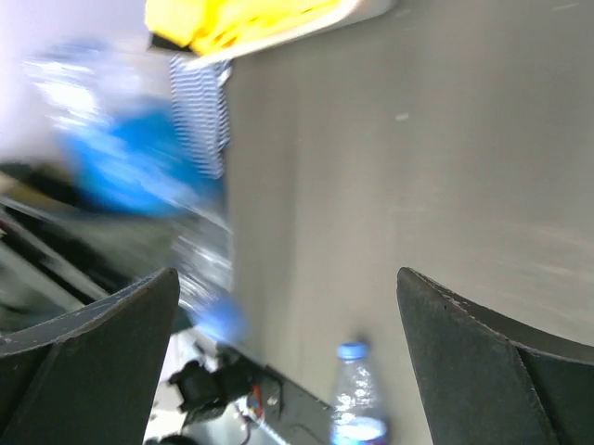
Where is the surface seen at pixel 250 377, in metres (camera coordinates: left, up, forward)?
(0.085, -0.275, 0.655)

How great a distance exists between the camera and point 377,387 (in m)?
0.457

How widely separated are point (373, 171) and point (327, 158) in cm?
7.6

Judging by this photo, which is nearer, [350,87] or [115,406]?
[115,406]

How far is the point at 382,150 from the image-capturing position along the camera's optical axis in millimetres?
414

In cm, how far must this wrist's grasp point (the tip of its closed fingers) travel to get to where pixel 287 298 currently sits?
43.3

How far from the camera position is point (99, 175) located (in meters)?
0.219

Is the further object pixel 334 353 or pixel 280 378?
pixel 280 378

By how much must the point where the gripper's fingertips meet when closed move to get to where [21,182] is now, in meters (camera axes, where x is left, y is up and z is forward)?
(0.166, 0.047, 0.073)

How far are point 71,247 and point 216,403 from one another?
0.453 metres

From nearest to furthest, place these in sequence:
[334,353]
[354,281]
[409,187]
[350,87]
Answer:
[409,187] < [350,87] < [354,281] < [334,353]

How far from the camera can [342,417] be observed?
50.6cm

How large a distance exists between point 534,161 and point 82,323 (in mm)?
343

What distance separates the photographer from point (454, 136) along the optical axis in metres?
0.353

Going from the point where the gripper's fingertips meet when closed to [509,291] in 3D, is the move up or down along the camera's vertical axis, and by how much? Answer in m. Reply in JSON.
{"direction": "down", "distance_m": 0.041}

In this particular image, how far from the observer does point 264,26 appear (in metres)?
0.365

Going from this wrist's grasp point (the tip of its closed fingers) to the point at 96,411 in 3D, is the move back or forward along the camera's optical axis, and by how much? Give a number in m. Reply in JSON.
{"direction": "back", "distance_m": 0.062}

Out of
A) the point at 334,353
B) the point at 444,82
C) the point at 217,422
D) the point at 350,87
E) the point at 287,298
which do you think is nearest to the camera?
the point at 444,82

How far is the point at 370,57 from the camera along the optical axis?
1.349 ft

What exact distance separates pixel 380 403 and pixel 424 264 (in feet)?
0.646

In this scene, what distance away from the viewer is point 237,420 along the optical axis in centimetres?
72.2

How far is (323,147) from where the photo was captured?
48.0 centimetres

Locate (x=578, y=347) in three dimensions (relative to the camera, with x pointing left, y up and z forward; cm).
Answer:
(-5.8, -2.5, 7.4)

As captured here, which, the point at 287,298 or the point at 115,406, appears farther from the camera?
the point at 287,298

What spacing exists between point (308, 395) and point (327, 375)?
6.3 centimetres

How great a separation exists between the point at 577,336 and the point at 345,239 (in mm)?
253

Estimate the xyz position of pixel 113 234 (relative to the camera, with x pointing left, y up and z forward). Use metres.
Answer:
(0.118, -0.005, 0.232)
